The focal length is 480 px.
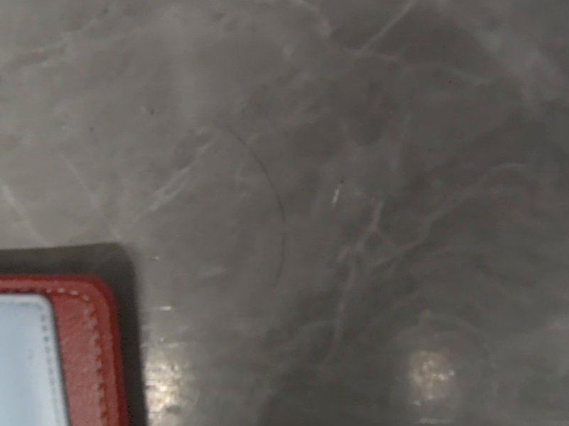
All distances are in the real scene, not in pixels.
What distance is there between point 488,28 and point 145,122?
64 millimetres

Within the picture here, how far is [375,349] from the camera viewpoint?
9.8cm

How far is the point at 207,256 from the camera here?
9.5cm

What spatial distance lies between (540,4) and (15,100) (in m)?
0.10

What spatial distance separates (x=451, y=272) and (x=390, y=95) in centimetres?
3.4

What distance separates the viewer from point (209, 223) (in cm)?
9.4

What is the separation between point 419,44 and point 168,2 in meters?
0.05

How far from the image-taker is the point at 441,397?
0.10m

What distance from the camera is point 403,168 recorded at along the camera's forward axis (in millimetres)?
93

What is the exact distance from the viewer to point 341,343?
0.322ft

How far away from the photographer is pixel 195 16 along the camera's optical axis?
0.289ft

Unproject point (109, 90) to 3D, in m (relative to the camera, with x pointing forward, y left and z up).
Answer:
(0.090, 0.033, 0.022)

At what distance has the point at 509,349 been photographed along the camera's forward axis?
9.8cm

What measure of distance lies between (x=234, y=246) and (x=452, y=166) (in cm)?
4.3

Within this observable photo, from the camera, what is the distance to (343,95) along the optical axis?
9.0 centimetres

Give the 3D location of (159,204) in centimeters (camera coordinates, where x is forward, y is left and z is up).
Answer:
(9.4, 2.5, 0.1)

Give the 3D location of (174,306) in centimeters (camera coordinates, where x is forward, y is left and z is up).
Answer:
(9.7, 2.3, -1.8)

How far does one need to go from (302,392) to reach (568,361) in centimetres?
5.3
